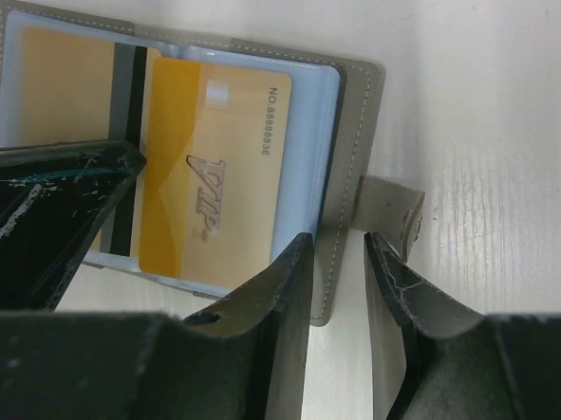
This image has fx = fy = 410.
[request] Along the approach direction, how far is the wallet near (247, 114) past the fingertips (m)? Just the number.
[reply] 0.036
[request] Please report the distance between the fingertips and the gold VIP card near (218, 104). [m] Just the number.
[reply] 0.066
[request] Lateral offset direction of the wallet near (247, 114) relative to the TCP: left or right?
[reply] left
